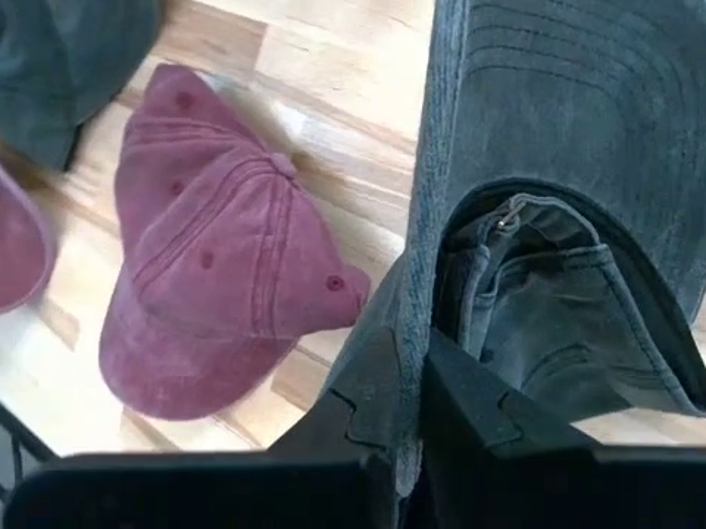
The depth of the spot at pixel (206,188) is 10.0 in.
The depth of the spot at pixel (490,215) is 5.5 in.
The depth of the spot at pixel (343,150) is 11.2 in.
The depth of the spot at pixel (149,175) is 10.6 in.
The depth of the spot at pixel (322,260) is 9.6 in.
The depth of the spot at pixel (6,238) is 16.8 in.
